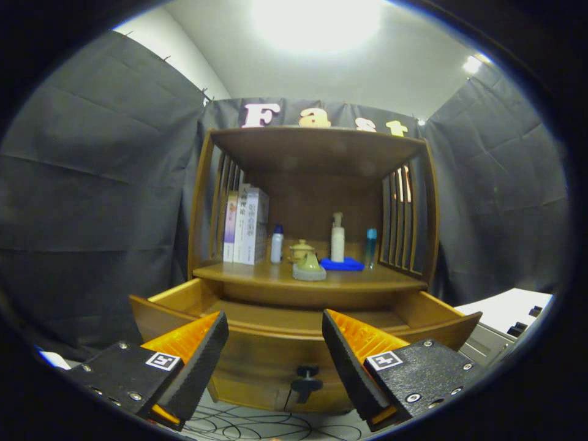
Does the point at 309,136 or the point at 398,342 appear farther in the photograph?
the point at 309,136

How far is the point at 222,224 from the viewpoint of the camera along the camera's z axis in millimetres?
552

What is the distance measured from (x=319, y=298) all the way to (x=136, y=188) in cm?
94.9

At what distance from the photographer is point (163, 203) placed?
2.863 feet

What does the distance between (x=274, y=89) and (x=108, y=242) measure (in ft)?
9.051

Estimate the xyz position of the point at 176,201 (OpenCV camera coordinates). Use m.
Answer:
(-0.619, -0.125, 0.935)

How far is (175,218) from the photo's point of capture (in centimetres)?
91.4

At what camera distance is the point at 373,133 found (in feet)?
1.287

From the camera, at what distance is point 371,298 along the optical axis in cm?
46.9

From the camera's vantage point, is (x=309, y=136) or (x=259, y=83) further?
(x=259, y=83)

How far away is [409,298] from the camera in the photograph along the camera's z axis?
38.4 centimetres

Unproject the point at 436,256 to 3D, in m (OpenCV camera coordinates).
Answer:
(0.318, 0.086, 0.355)

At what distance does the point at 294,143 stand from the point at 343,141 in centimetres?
12.2

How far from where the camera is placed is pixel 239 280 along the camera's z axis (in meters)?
0.385

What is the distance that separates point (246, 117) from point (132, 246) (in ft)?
3.989

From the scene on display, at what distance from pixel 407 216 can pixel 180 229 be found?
1.020m

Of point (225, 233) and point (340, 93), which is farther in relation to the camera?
point (340, 93)

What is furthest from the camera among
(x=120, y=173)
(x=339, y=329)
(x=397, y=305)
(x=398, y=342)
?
(x=120, y=173)

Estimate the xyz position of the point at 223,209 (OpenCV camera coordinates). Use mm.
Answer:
(-201, -39, 553)

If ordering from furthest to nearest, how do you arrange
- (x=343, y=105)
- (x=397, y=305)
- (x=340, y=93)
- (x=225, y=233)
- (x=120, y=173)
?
(x=340, y=93) → (x=343, y=105) → (x=120, y=173) → (x=225, y=233) → (x=397, y=305)

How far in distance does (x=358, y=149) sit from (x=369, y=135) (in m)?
0.087

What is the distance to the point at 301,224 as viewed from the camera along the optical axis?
2.397 ft

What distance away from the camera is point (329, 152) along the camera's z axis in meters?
0.523
